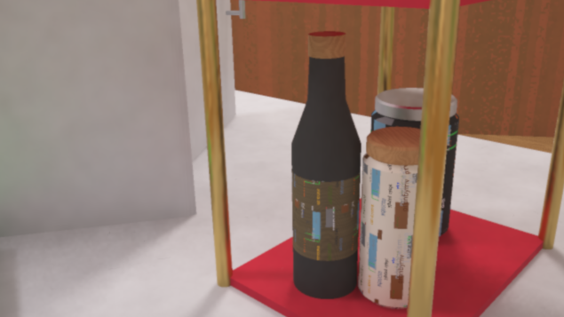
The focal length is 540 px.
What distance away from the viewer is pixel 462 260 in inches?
21.62

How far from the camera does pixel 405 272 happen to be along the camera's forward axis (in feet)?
1.502

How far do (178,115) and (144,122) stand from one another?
4.0 centimetres

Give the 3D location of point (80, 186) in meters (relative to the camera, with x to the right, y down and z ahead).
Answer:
(-0.235, 0.032, 0.627)

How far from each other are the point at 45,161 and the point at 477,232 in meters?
0.487

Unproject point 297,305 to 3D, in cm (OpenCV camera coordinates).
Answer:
(1.4, 13.0, 48.4)

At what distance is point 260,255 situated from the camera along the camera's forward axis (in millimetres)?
564

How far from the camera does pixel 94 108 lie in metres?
0.600

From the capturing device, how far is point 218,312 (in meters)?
0.491

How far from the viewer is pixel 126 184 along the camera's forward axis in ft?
2.093

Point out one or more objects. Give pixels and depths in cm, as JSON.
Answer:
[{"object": "bottle", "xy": [326, 178], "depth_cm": 44.9}, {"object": "jar", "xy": [388, 215], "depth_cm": 44.2}]

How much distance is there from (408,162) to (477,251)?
19.6 centimetres

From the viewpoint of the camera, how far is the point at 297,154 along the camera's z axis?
17.98 inches

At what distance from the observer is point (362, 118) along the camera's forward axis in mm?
1040
